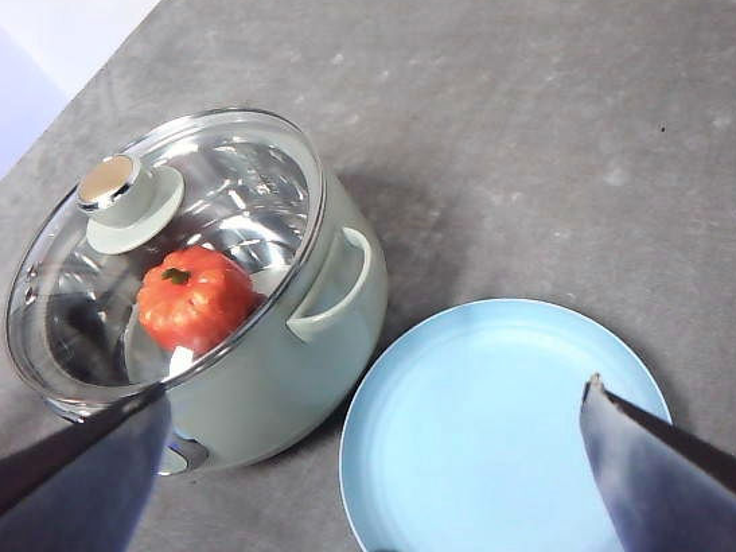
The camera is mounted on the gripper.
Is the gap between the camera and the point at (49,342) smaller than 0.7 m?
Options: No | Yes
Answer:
Yes
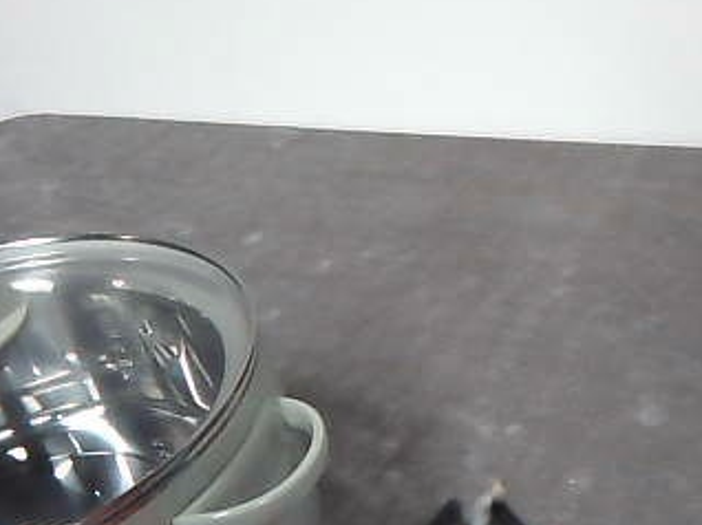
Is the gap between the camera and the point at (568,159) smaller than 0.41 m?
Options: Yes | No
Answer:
No
